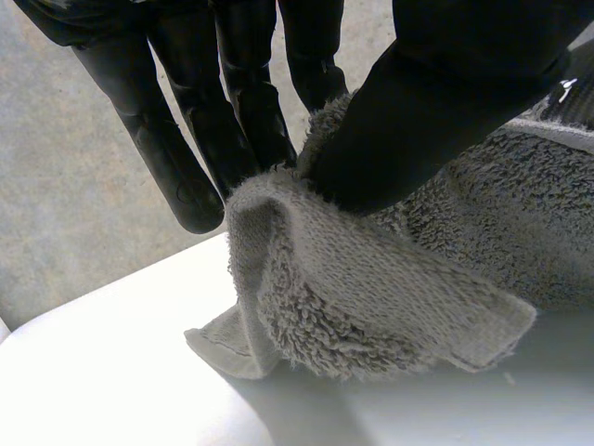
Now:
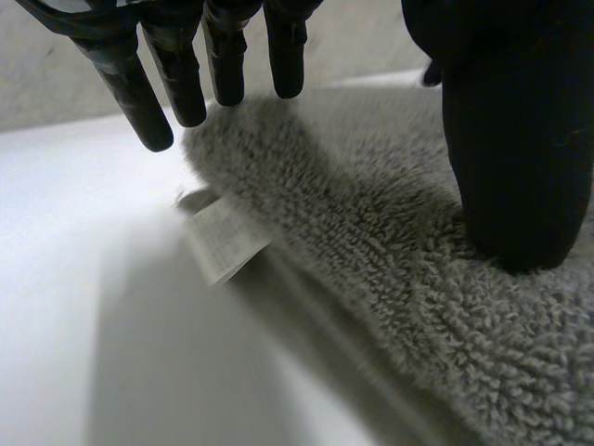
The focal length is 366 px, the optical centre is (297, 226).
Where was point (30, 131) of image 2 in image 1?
[167, 259]
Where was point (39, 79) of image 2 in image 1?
[169, 220]
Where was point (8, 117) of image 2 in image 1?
[152, 253]
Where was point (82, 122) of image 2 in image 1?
[200, 243]
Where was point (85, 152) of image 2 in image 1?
[214, 267]
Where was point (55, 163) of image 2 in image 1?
[196, 280]
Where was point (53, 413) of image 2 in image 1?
out of view
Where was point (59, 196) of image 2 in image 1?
[210, 303]
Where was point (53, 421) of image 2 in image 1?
out of view
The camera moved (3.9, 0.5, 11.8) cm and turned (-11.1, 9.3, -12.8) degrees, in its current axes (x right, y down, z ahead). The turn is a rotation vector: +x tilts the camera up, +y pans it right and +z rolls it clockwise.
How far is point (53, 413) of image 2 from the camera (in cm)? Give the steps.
Match in image 1: out of view, so can't triangulate
Depth ≈ 23.8 cm
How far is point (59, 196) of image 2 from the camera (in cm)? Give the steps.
Match in image 1: (210, 303)
Lens distortion: small
With the camera's turn undone = (210, 303) rotated by (11.1, -9.3, 12.8) degrees = (139, 205)
Shift in x = 139 - 59 = 80 px
Pixels from centre = 139 - 297 = -158 px
Depth = (focal length × move right - pixels from centre × move ahead) / shift = (366 × 3.9 - (-158) × 11.8) / 80 = (1427.4 - (-1864.4)) / 80 = 3291.8 / 80 = 41.1 cm
